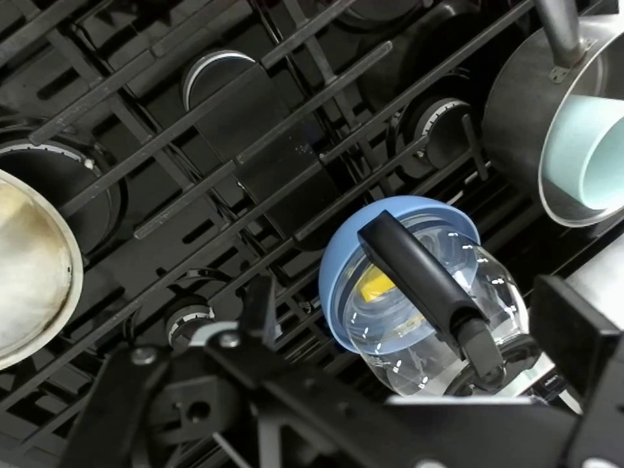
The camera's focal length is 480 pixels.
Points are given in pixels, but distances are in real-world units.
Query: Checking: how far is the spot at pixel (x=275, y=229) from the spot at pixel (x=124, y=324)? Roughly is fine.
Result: 18cm
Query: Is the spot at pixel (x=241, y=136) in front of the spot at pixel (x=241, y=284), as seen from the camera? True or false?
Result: True
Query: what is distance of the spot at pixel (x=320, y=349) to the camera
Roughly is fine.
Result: 56cm
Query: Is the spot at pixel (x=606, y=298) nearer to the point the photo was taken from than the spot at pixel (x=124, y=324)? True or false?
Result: False
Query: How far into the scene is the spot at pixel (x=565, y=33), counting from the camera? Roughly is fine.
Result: 36cm
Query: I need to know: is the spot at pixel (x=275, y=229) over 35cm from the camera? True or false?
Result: True
